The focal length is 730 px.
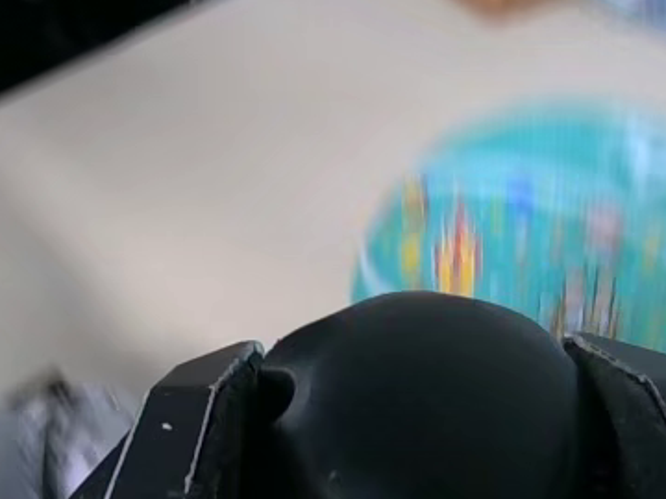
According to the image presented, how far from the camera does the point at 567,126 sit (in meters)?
0.271

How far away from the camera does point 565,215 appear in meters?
0.250

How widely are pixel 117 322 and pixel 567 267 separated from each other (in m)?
0.327

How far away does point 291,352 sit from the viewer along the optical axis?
94 millimetres

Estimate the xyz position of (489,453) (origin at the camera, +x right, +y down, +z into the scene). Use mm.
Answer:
(16, 22, 75)

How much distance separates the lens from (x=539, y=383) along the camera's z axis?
0.082 metres

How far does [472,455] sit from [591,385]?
0.020m

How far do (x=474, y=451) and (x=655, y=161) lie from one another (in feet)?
0.699

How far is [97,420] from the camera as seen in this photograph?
29.7 centimetres

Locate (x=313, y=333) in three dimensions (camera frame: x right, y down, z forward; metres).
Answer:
(-0.003, 0.011, 0.096)

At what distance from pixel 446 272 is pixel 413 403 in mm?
183

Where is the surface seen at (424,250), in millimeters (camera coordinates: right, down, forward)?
(34, 1, 270)

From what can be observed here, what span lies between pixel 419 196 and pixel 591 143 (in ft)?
0.215

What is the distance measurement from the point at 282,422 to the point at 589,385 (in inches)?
1.46

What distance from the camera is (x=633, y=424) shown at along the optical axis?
2.92 inches

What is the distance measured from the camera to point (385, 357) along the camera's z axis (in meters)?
0.086

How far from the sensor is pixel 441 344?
0.087 m

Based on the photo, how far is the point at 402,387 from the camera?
0.082 meters
